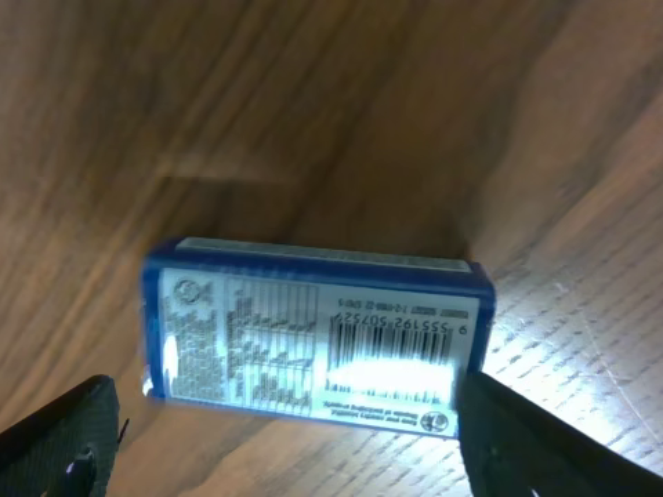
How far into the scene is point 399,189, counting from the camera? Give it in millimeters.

about 108mm

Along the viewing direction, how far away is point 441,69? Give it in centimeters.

about 10cm

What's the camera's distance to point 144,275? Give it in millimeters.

about 97mm

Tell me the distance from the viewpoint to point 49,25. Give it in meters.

about 0.10m

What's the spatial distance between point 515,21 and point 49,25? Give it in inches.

about 4in

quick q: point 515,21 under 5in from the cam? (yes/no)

yes

